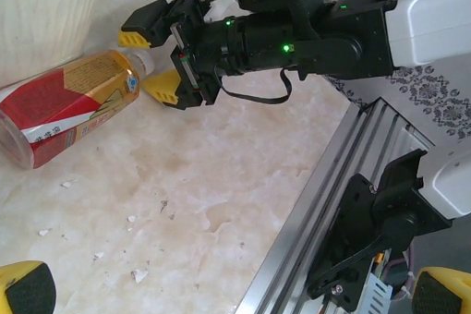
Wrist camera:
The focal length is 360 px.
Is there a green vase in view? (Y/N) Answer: N
